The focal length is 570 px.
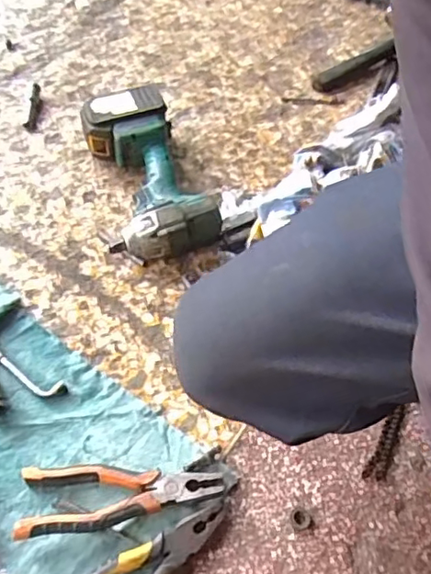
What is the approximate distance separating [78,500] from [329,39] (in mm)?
875

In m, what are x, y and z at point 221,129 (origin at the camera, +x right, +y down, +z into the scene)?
(0.008, -0.243, 0.879)

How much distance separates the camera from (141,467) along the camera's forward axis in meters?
0.590

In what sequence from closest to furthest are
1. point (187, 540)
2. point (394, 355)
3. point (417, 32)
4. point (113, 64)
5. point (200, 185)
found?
point (417, 32) → point (394, 355) → point (187, 540) → point (200, 185) → point (113, 64)

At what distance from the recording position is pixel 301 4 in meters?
1.095

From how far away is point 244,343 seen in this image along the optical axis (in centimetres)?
42.1

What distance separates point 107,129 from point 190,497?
18.83 inches

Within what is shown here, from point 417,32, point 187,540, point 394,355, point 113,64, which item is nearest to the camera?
point 417,32

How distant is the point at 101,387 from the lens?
25.03 inches

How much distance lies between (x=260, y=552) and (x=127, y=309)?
12.10 inches

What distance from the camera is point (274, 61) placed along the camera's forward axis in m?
0.980

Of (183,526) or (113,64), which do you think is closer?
(183,526)

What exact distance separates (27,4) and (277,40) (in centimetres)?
45.5

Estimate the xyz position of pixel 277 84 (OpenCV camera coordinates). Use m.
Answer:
(0.101, -0.334, 0.948)

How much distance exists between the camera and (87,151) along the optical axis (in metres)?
0.827

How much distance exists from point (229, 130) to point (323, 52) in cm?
27.5

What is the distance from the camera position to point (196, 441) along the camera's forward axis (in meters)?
0.609

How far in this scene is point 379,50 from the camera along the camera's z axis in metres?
0.989

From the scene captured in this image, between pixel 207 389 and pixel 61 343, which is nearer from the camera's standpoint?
pixel 207 389

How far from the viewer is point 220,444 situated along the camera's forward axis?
60.1 cm

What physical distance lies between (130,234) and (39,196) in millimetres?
173

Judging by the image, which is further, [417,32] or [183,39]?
[183,39]

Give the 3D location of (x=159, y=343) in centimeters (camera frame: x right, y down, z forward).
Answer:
(-6.6, 6.7, 67.2)
